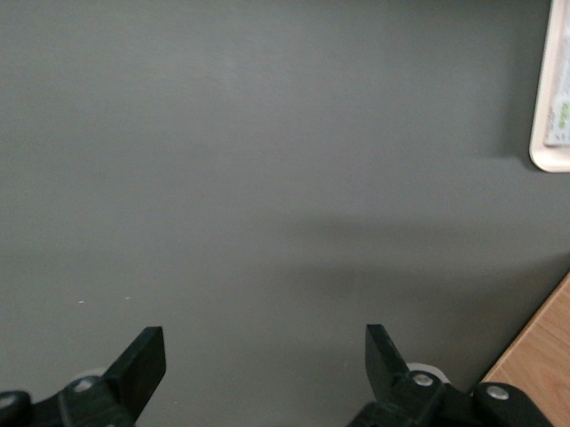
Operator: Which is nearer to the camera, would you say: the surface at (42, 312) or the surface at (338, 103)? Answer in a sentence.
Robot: Between the surface at (42, 312) and the surface at (338, 103), the one closer to the camera is the surface at (338, 103).
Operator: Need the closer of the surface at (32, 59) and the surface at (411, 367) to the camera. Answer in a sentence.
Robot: Depth-wise, of the surface at (32, 59) and the surface at (411, 367), the nearer is the surface at (411, 367).
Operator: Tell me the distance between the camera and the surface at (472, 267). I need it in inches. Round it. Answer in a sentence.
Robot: As far as I can tell, the surface at (472, 267) is 21 inches from the camera.
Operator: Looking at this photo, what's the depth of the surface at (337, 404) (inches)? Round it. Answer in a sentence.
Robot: Measured from the camera, the surface at (337, 404) is 24 inches away.
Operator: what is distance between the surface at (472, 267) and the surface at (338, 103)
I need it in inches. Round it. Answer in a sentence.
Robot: Between the surface at (472, 267) and the surface at (338, 103), the distance is 13 inches.
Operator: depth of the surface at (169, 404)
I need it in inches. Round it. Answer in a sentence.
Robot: The surface at (169, 404) is at a depth of 25 inches.
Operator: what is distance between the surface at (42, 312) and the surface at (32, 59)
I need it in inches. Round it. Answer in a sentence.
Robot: The Euclidean distance from the surface at (42, 312) to the surface at (32, 59) measures 16 inches.
